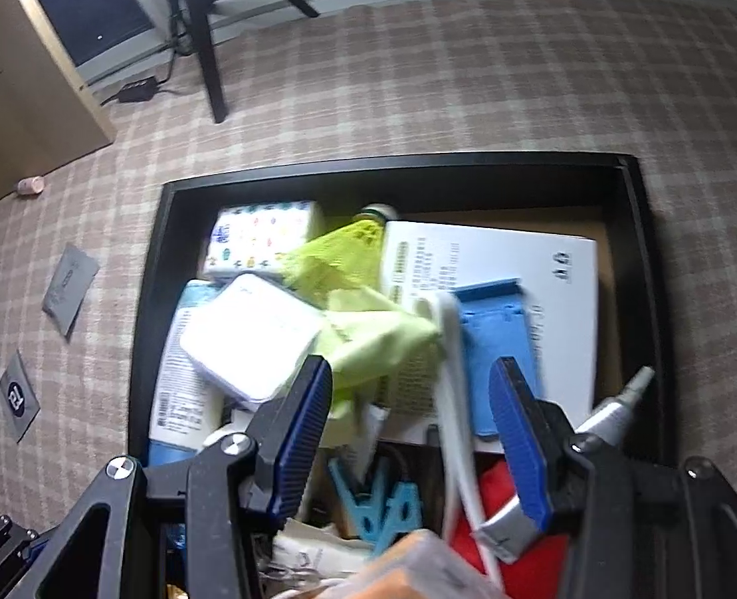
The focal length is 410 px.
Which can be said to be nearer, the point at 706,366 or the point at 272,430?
the point at 272,430

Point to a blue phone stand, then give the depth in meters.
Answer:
[498, 342], 0.195 meters

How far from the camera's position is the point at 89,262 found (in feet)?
1.040

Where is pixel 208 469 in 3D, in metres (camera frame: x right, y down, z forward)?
(-0.032, 0.034, 0.071)

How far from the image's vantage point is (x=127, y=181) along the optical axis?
333 mm

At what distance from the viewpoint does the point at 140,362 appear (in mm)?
230

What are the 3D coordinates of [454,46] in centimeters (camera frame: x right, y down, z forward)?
(7.0, -21.4, 29.5)

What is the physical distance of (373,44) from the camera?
31.3 centimetres

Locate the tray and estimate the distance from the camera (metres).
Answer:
(641,242), 0.185 metres

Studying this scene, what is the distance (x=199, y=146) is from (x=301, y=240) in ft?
0.550

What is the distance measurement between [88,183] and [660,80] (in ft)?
1.863

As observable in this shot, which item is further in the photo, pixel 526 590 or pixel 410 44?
pixel 410 44

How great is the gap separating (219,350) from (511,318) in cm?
15.4

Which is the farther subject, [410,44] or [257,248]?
[410,44]

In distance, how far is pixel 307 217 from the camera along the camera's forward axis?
24.6 centimetres

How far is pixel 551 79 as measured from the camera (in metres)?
0.270

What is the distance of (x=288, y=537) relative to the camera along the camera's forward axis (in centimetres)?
19.1

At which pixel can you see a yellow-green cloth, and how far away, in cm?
(369,335), 17.4 cm

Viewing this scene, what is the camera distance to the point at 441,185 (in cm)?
23.4

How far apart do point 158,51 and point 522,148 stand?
1.410 ft

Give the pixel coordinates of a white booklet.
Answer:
(561, 275)
